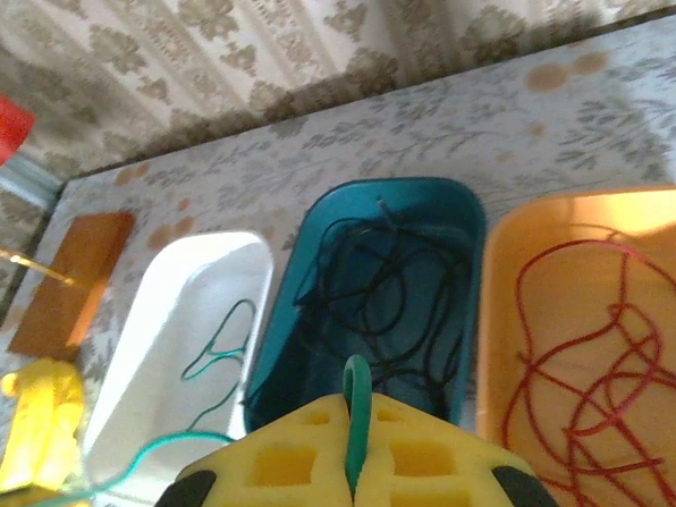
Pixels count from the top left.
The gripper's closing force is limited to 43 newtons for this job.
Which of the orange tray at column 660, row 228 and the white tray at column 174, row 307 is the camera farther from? white tray
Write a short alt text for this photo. A yellow gripper holds a green cord above a patterned surface with cords sorted into containers by colour.
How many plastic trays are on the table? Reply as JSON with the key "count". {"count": 3}
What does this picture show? It shows a yellow gripper over a floral-patterned surface, with white, teal and orange containers holding green, black and red cords.
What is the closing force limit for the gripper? 43 newtons
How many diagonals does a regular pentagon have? A regular pentagon has five diagonals.
